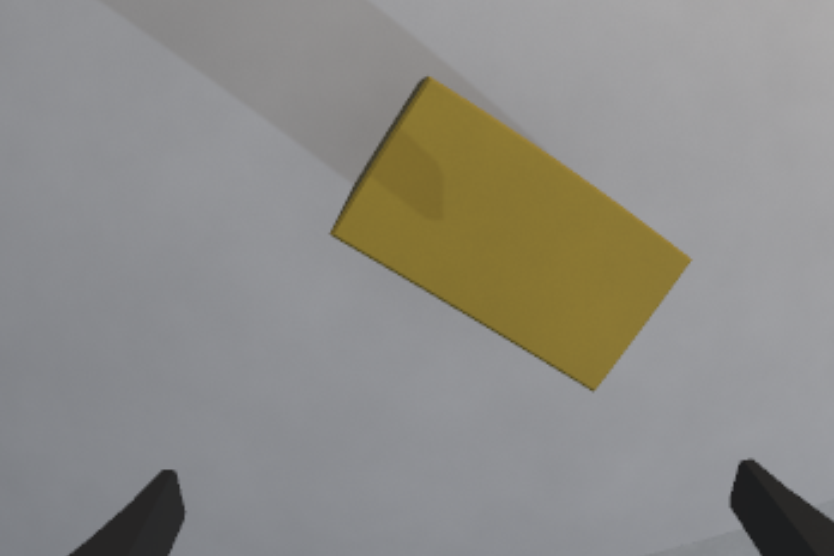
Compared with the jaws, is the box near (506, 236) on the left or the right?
For the box near (506, 236), it's right.

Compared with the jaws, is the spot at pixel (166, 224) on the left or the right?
For the spot at pixel (166, 224), it's left.

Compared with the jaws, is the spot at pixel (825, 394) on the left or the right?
For the spot at pixel (825, 394), it's right.

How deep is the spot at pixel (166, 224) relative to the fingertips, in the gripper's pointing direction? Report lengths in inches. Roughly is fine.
4 in from the fingertips.

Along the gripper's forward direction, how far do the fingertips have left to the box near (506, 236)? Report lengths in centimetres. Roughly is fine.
Estimated 4 cm.

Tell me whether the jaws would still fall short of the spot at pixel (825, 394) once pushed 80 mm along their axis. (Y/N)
Y.

